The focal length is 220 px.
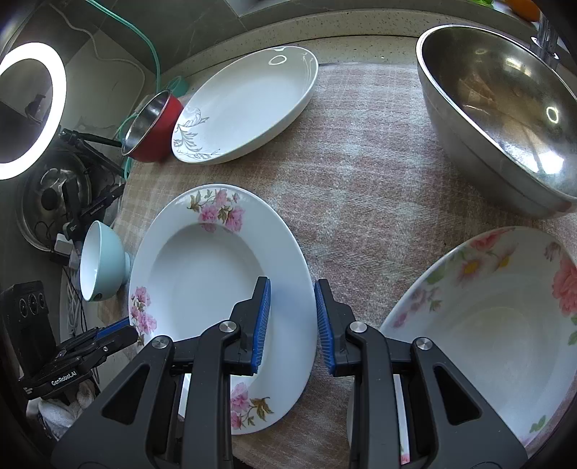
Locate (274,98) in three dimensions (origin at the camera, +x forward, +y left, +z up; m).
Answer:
(0.213, 0.016, 0.141)

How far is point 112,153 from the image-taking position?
1.355 feet

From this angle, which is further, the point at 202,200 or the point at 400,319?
the point at 202,200

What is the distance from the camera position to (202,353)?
0.06m

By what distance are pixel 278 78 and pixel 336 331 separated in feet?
0.86

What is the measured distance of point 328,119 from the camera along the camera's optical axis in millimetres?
176

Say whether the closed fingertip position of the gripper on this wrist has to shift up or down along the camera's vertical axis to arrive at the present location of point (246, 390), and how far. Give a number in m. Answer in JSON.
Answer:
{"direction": "down", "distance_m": 0.072}

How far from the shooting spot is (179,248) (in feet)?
0.61

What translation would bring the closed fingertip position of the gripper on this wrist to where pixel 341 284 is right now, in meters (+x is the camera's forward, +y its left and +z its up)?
(0.008, -0.032, 0.000)

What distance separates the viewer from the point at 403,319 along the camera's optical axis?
0.09 metres

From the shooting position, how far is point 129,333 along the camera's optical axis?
152mm

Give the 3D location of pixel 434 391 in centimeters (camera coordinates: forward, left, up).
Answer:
(4.2, -4.4, -4.9)

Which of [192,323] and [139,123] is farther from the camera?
[139,123]

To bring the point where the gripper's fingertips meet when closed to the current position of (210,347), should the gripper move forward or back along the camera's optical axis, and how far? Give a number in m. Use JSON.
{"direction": "back", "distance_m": 0.064}

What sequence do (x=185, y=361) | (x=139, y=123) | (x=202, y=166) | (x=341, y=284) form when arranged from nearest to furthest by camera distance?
(x=185, y=361)
(x=341, y=284)
(x=202, y=166)
(x=139, y=123)

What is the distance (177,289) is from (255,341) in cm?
14.4

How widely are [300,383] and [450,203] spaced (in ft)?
0.47

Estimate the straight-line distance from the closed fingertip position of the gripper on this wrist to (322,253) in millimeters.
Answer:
34

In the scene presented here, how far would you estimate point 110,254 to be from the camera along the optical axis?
0.20 meters

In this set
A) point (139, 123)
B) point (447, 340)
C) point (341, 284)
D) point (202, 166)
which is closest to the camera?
point (447, 340)

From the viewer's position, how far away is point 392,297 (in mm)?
121

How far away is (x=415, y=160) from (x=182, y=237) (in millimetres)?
199

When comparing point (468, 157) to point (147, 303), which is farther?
point (147, 303)

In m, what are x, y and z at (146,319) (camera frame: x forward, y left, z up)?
(0.174, 0.142, -0.090)

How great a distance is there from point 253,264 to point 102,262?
0.20 m

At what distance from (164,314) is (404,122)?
10.82 inches

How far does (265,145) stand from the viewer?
0.20 metres
